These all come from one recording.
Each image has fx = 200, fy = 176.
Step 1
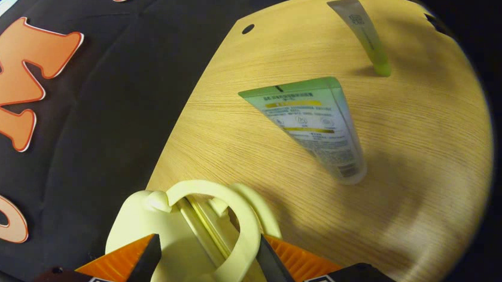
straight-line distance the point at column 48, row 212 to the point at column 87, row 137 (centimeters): 32.6
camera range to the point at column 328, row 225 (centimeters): 20.2
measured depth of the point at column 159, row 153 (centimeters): 58.6
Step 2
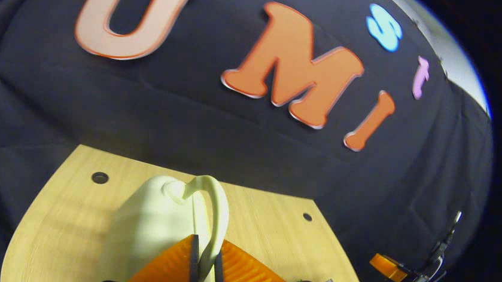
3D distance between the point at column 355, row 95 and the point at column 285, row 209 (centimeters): 52.7
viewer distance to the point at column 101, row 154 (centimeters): 45.1
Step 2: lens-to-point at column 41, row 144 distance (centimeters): 32.2
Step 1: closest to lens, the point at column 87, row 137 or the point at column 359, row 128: point at column 359, row 128
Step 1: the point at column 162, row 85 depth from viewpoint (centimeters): 53.6
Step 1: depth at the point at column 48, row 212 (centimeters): 29.9
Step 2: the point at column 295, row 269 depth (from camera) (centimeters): 44.9
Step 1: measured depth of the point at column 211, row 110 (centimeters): 51.2
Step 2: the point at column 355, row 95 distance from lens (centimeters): 51.2
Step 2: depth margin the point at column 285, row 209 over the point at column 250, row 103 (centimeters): 22.4
